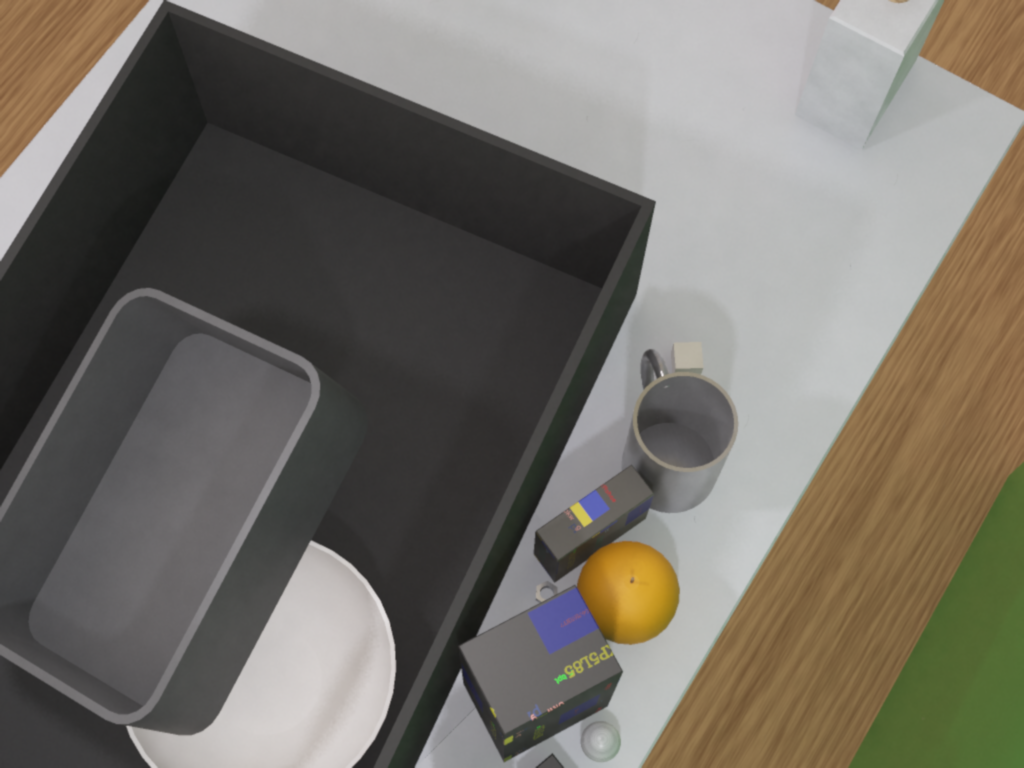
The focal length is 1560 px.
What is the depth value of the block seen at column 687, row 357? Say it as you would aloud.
one hundred twenty-three centimetres
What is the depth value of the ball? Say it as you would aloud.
one hundred twelve centimetres
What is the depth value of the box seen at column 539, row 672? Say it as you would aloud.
one hundred one centimetres
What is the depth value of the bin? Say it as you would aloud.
one hundred twelve centimetres
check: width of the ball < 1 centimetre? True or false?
false
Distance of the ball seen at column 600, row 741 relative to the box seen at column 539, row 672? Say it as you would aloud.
fourteen centimetres
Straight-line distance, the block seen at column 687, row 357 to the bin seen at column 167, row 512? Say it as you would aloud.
forty-two centimetres
